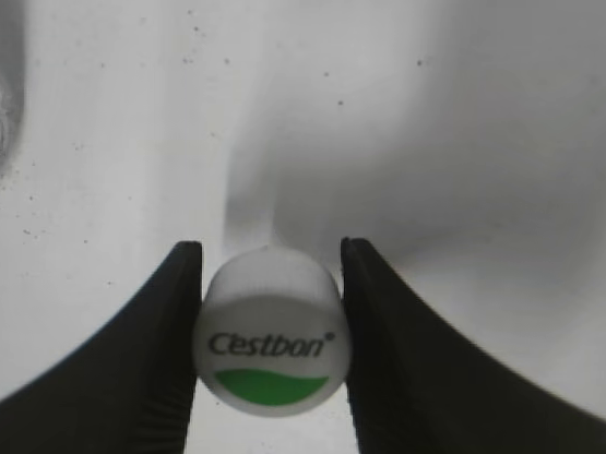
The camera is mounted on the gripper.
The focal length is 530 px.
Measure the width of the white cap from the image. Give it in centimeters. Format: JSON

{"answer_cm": 2.9}

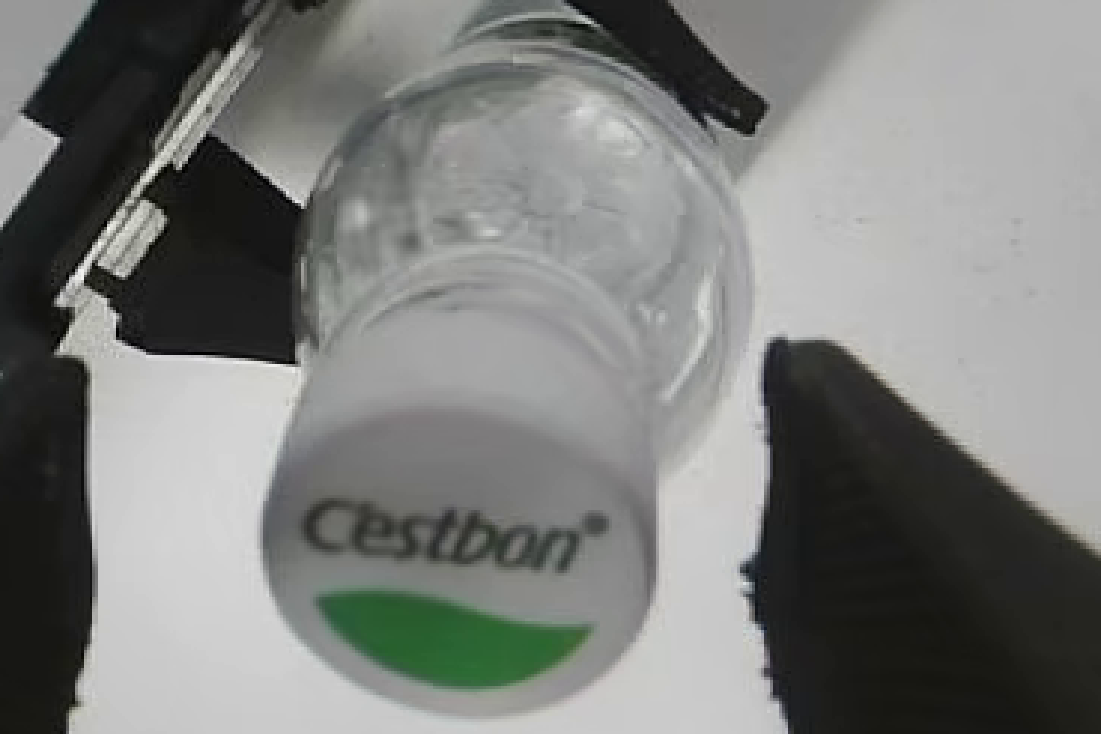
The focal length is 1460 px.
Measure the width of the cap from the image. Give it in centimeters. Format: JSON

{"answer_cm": 3.0}

